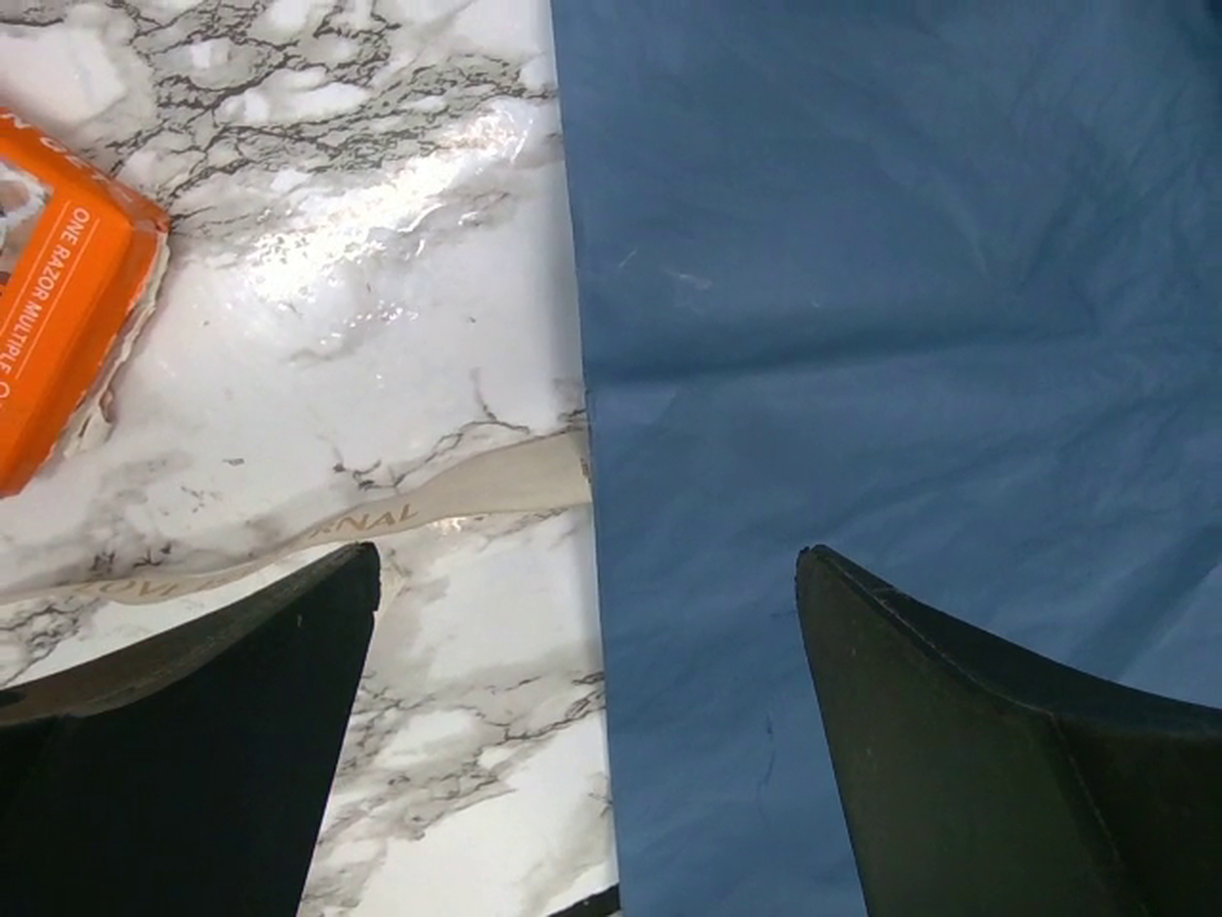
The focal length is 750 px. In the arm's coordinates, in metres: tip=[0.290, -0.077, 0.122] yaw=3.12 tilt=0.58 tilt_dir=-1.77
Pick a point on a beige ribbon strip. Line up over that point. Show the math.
Beige ribbon strip: pixel (537, 476)
Spot straight below the gripper: (561, 427)
Offset right in the image: about -0.009 m
Offset up in the image: about -0.017 m
Image right, in the arm's axes = (cos(yaw), sin(yaw)) = (cos(3.12), sin(3.12)) = (-1.000, 0.022)
Image up, in the arm's axes = (-sin(yaw), cos(yaw)) = (-0.022, -1.000)
Move = offset right * image right + offset up * image up = -0.009 * (-1.000, 0.022) + (-0.017) * (-0.022, -1.000) = (0.009, 0.017) m
Goal = tip + move = (0.290, -0.077) + (0.009, 0.017) = (0.299, -0.060) m
Length of the move = sqrt(0.009^2 + 0.017^2) = 0.019 m
Lined up already (within 0.02 m)? 0.019 < 0.02, so yes
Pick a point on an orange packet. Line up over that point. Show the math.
Orange packet: pixel (83, 239)
Spot straight below the gripper: (561, 427)
Offset right in the image: about -0.125 m
Offset up in the image: about 0.061 m
Image right, in the arm's axes = (cos(yaw), sin(yaw)) = (cos(3.12), sin(3.12)) = (-1.000, 0.022)
Image up, in the arm's axes = (-sin(yaw), cos(yaw)) = (-0.022, -1.000)
Move = offset right * image right + offset up * image up = -0.125 * (-1.000, 0.022) + 0.061 * (-0.022, -1.000) = (0.124, -0.064) m
Goal = tip + move = (0.290, -0.077) + (0.124, -0.064) = (0.414, -0.141) m
Length of the move = sqrt(0.124^2 + (-0.064)^2) = 0.140 m
Lined up already (within 0.02 m)? 0.140 >= 0.02, so no
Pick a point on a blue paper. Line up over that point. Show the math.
Blue paper: pixel (902, 239)
Spot straight below the gripper: (561, 427)
Offset right in the image: about 0.111 m
Offset up in the image: about 0.060 m
Image right, in the arm's axes = (cos(yaw), sin(yaw)) = (cos(3.12), sin(3.12)) = (-1.000, 0.022)
Image up, in the arm's axes = (-sin(yaw), cos(yaw)) = (-0.022, -1.000)
Move = offset right * image right + offset up * image up = 0.111 * (-1.000, 0.022) + 0.060 * (-0.022, -1.000) = (-0.112, -0.058) m
Goal = tip + move = (0.290, -0.077) + (-0.112, -0.058) = (0.178, -0.135) m
Length of the move = sqrt((-0.112)^2 + (-0.058)^2) = 0.126 m
Lined up already (within 0.02 m)? 0.126 >= 0.02, so no
